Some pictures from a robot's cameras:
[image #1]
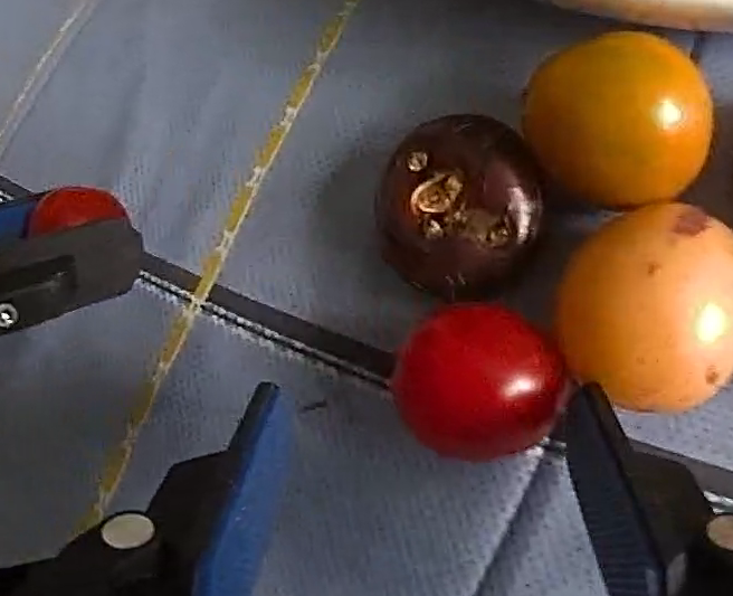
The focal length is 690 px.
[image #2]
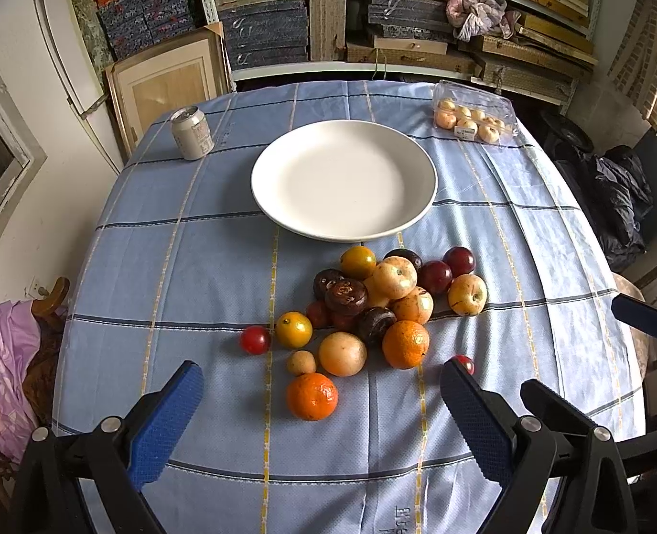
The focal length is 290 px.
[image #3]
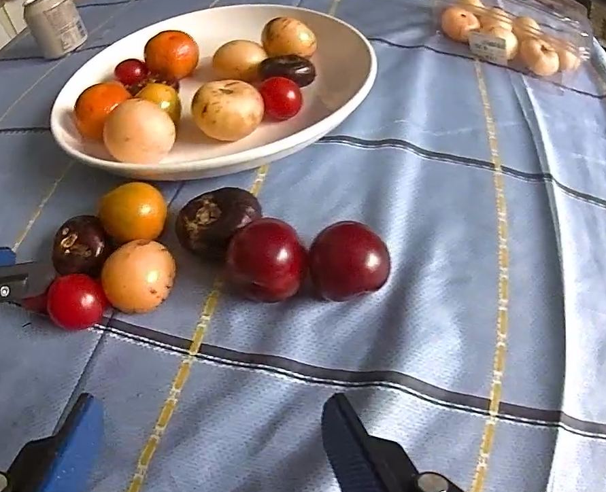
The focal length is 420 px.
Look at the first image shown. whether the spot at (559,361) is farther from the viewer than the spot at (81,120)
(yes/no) no
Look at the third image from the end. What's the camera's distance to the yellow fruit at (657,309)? 11.0 cm
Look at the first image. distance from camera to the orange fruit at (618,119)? 11.9 cm
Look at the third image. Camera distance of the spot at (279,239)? 19.3 cm
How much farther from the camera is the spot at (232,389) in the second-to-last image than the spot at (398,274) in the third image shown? 5.6 cm
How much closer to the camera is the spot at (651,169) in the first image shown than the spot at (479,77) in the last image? 22.0 cm
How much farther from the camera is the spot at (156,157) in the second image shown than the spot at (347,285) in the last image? 29.3 cm
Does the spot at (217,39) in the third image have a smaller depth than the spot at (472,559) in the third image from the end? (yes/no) no
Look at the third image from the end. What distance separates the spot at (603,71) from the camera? 12.0 cm
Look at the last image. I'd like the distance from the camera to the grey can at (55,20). 38.6 cm
